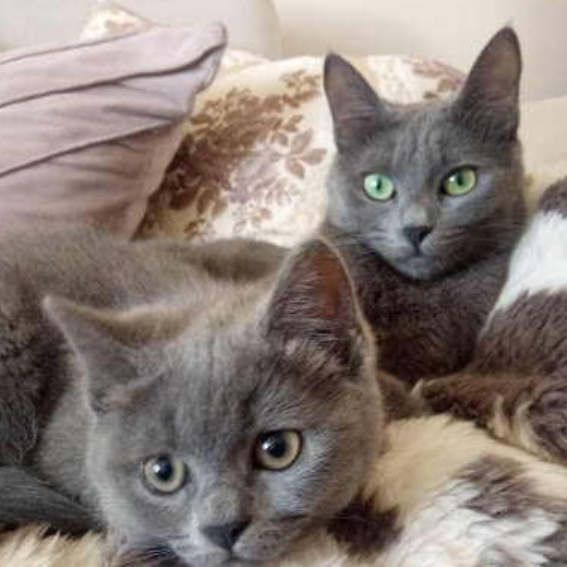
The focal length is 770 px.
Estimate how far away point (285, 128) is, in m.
0.470
